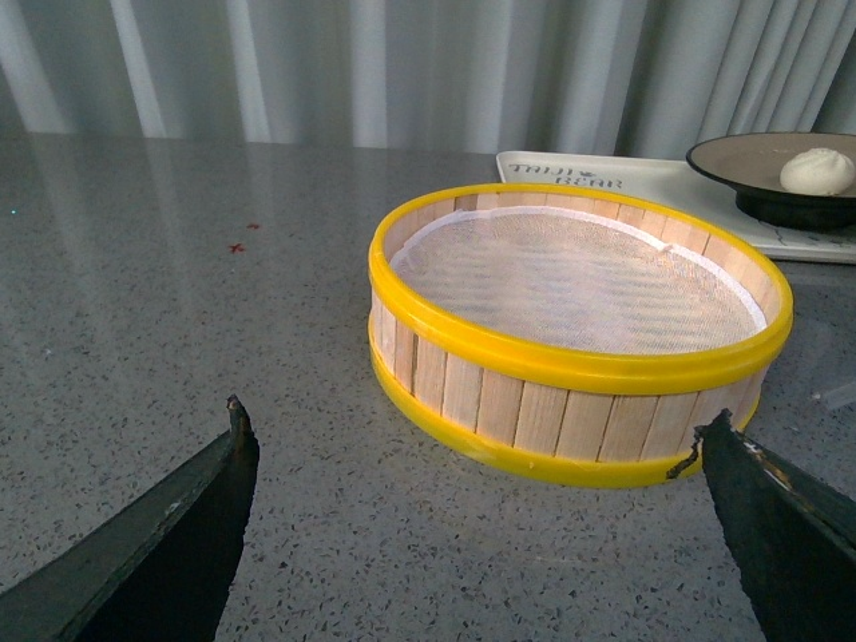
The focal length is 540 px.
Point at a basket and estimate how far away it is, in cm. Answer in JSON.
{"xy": [542, 408], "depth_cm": 21.7}
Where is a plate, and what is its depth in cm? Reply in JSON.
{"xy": [746, 161], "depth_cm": 56.5}
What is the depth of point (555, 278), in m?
0.343
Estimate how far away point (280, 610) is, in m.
0.181
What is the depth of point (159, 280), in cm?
38.1
